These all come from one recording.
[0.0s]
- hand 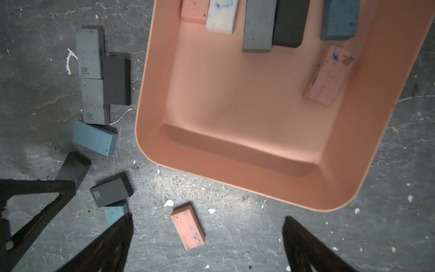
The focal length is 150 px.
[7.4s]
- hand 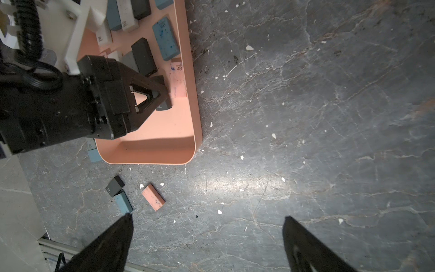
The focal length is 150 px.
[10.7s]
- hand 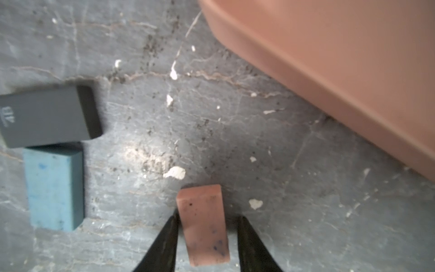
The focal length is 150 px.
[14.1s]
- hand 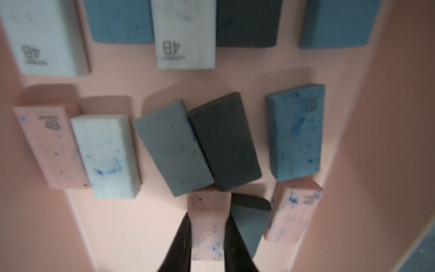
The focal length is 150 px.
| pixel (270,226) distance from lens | 10.4 cm |
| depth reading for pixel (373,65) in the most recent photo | 7.4 cm |
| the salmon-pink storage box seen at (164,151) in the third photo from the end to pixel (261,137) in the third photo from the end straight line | 15.6 cm |
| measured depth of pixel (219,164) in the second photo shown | 23.4 cm |
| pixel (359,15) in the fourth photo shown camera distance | 6.2 cm |
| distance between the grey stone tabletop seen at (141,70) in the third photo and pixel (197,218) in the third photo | 8.0 cm |
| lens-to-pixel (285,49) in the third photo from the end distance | 17.5 cm |
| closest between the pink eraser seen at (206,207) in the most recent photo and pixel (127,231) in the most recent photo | The pink eraser seen at (206,207) in the most recent photo |
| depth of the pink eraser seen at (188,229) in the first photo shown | 17.8 cm |
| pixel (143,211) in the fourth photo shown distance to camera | 10.9 cm |
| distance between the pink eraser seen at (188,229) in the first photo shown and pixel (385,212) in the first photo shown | 21.6 cm |
